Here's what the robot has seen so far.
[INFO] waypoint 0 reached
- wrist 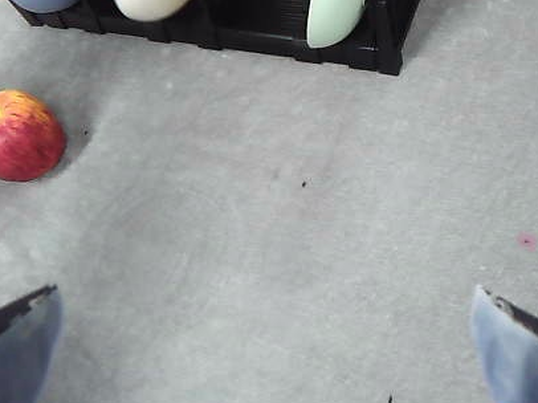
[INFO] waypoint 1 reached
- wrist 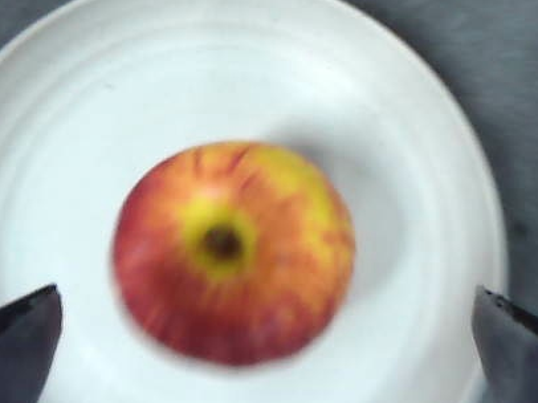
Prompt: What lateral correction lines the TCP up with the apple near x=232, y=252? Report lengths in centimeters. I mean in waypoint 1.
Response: Left by 1.2cm

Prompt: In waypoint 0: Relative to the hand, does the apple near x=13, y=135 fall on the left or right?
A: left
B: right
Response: A

